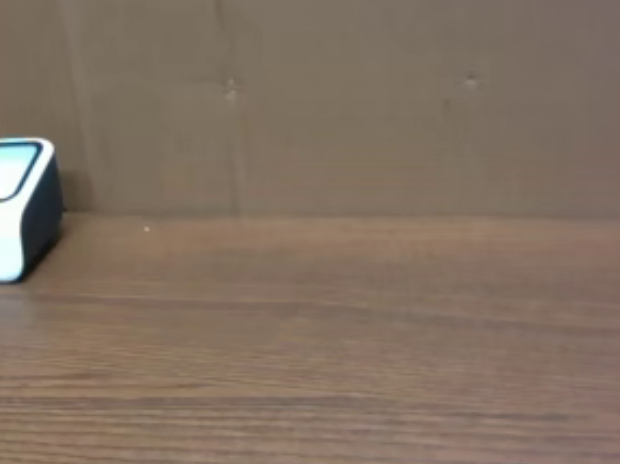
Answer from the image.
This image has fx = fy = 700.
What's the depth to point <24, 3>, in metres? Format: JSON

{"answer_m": 0.601}

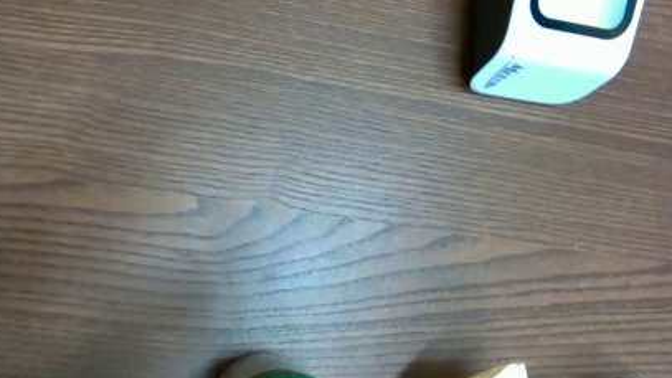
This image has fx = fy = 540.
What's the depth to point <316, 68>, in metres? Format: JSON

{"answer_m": 0.374}

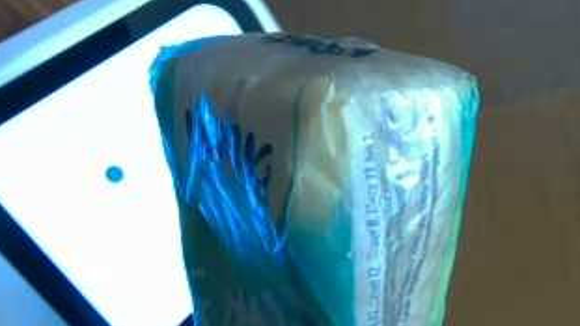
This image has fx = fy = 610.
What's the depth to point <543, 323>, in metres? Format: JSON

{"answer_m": 0.245}

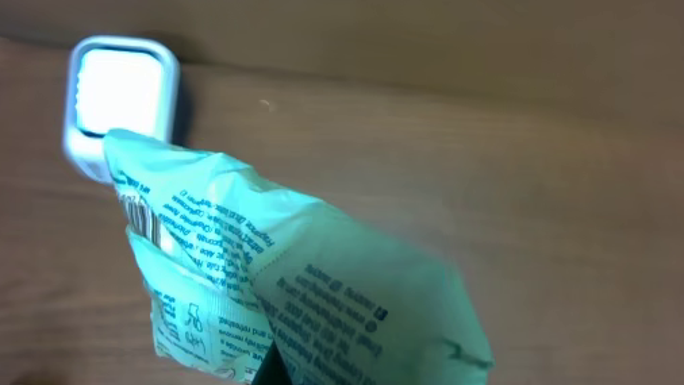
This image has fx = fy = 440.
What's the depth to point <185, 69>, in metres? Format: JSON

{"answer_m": 0.494}

